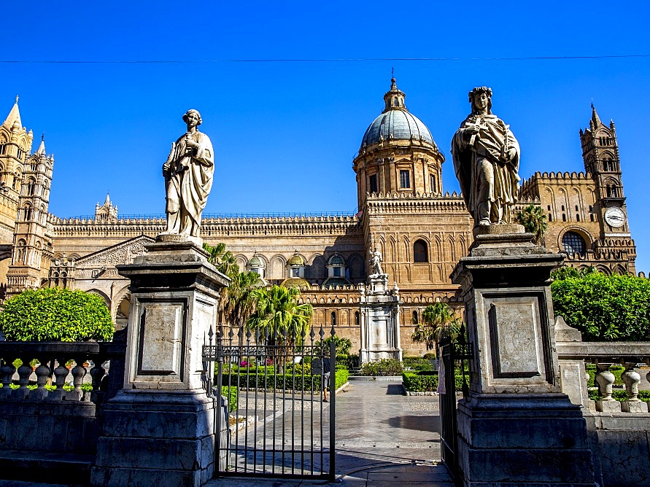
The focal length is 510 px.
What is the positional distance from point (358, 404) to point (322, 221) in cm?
3815

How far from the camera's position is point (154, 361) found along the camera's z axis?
17.7 ft

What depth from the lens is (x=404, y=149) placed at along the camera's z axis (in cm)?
5017

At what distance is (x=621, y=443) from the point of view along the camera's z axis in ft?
16.6

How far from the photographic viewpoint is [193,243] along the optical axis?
5.71m

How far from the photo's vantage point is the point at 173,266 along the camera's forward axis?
5.47m

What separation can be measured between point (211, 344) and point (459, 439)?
9.36ft

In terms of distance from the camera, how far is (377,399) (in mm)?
16368

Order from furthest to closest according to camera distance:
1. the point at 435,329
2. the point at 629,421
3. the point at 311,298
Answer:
the point at 311,298
the point at 435,329
the point at 629,421

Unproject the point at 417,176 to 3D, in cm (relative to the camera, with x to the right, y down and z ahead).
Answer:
(907, -654, 5010)

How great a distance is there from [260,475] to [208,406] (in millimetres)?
916

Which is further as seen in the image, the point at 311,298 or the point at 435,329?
the point at 311,298

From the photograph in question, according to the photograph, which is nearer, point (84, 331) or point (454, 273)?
point (454, 273)

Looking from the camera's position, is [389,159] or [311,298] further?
[389,159]

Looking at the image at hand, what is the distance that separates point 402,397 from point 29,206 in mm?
43109

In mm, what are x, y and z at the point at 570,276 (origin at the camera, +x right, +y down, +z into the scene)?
(15330, 2075, 32134)

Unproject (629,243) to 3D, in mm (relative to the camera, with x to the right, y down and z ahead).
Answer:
(30099, 35, 50915)

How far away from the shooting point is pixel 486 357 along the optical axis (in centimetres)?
501

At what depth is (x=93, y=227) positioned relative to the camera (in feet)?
171

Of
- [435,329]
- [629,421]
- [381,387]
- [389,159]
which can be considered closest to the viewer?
[629,421]

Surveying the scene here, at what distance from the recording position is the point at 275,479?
212 inches

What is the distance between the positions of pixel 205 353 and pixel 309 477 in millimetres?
1738

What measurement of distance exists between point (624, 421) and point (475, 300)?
6.22 feet
